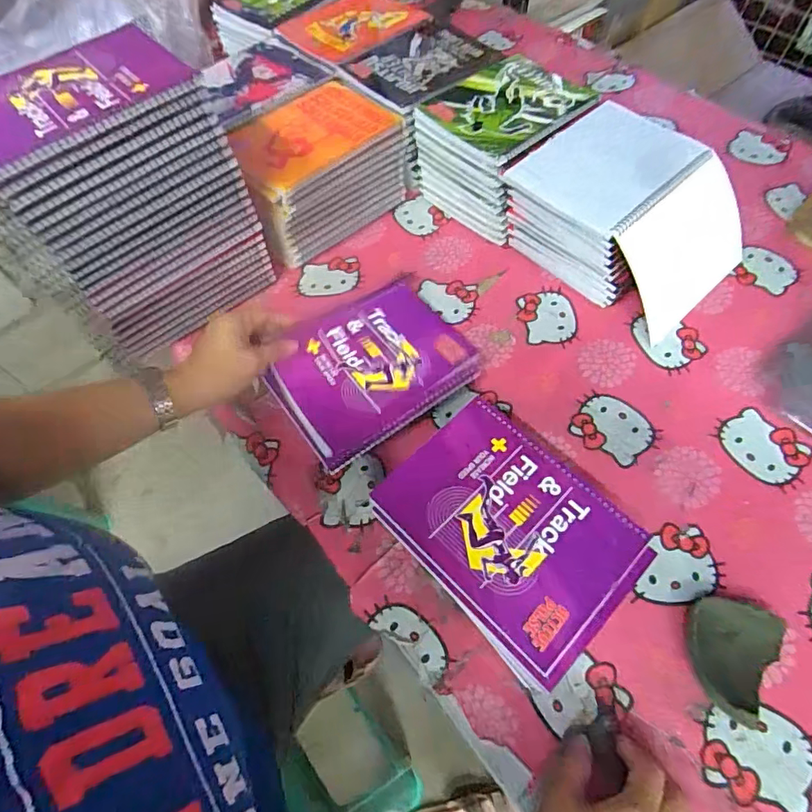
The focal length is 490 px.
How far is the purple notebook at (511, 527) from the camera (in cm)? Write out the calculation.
Edge pixels: (419, 447), (602, 628)
True span ≈ 22.2 cm
Span in the image = √((602 − 419)² + (628 − 447)²) = 257 px
Depth = focal length × true span ÷ span in the image = 490 × 22.2 ÷ 257 = 42.3 cm
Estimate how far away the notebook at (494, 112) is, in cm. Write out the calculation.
Edge pixels: (415, 124), (598, 95)
True span ≈ 24.2 cm
Span in the image = √((598 − 415)² + (124 − 95)²) = 185 px
Depth = focal length × true span ÷ span in the image = 490 × 24.2 ÷ 185 = 64.1 cm
